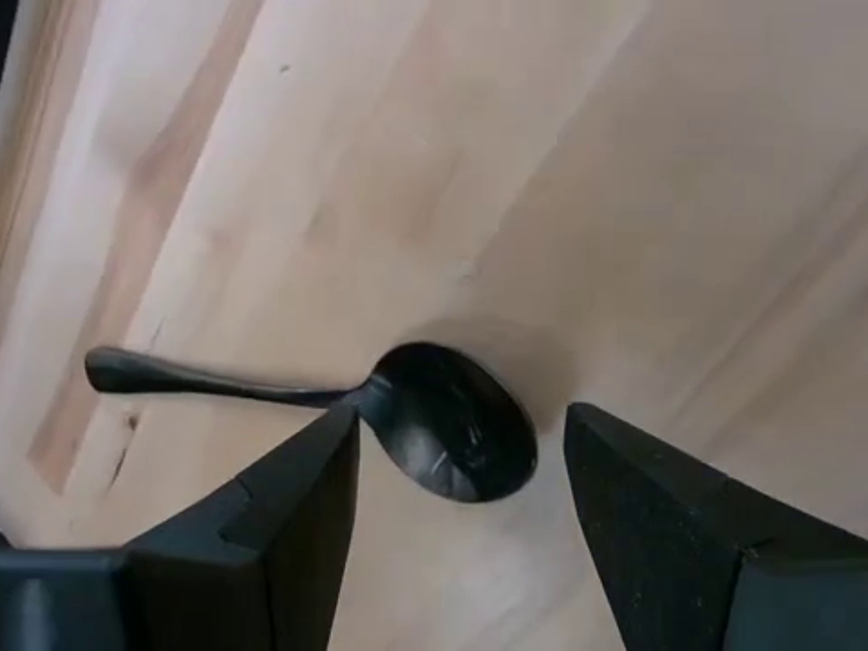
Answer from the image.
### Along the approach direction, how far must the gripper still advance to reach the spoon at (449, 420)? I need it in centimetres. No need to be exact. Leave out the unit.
3

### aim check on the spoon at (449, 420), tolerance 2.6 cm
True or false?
True.

